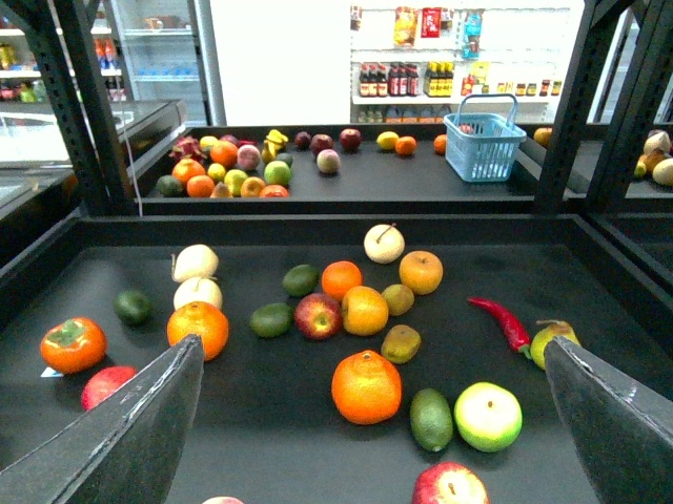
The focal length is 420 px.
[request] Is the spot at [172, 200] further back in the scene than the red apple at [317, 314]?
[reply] Yes.
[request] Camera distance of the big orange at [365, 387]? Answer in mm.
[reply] 543 mm.
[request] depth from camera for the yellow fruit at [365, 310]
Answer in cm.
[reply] 69.7 cm.
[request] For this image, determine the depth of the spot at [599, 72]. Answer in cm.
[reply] 85.8 cm.
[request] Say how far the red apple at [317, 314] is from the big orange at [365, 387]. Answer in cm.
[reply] 17.7 cm.
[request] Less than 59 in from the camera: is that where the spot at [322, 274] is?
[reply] Yes.
